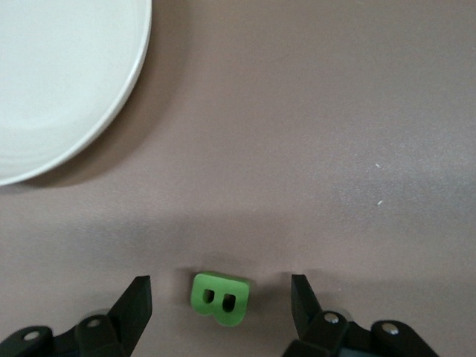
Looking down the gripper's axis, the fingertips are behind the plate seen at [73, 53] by 4.4cm.
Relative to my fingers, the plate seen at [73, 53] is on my left.
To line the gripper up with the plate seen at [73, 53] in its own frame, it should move 10.0cm to the left and 14.0cm up.
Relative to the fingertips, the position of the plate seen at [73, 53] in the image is higher.
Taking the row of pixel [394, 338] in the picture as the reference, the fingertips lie above it.
